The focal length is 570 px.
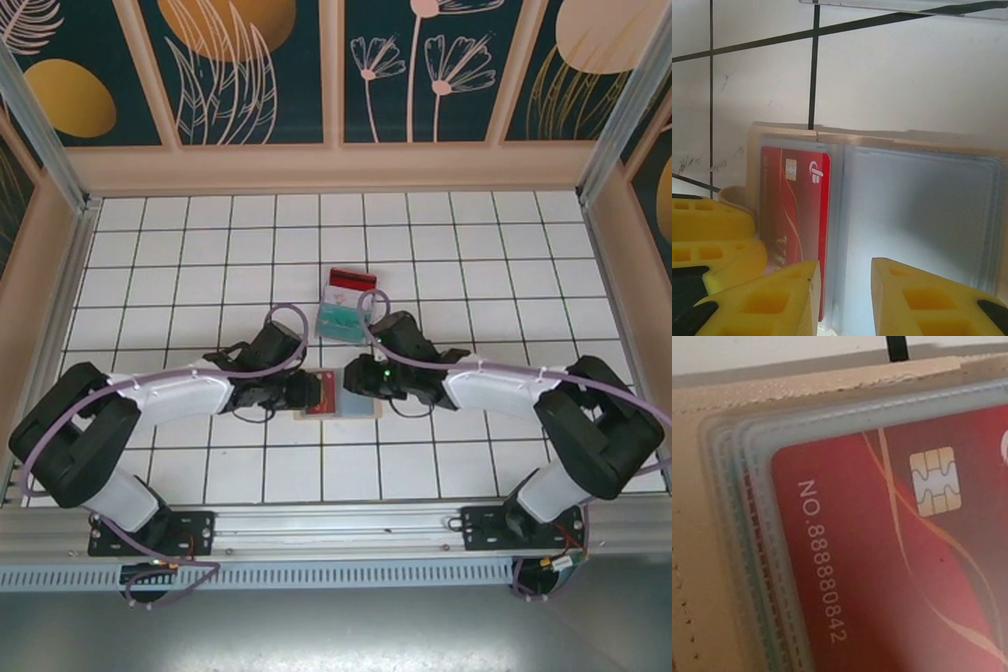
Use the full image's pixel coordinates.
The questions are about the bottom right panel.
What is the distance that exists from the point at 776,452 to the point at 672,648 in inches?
1.36

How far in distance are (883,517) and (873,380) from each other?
24 mm

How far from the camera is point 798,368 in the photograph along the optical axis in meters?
0.097

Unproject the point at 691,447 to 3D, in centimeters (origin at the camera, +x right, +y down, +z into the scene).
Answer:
(-2.3, -0.8, 8.9)

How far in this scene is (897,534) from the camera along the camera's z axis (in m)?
0.094

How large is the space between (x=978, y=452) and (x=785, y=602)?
0.137 ft

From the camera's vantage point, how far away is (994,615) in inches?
3.94

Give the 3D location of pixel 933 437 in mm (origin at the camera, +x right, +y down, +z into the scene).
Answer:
(16, -11, 95)

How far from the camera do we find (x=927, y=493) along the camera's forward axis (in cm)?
9.5

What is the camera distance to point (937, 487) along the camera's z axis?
0.313 feet

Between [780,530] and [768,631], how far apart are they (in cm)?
1.7

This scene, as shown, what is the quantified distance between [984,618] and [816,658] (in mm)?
31

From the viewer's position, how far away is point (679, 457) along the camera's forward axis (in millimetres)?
88

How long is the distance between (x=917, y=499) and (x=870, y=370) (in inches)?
0.94

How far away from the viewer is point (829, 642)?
0.300ft

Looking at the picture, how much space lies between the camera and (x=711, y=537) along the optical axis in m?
0.090

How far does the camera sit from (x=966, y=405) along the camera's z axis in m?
0.097

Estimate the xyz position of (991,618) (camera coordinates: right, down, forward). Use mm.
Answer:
(28, 21, 100)
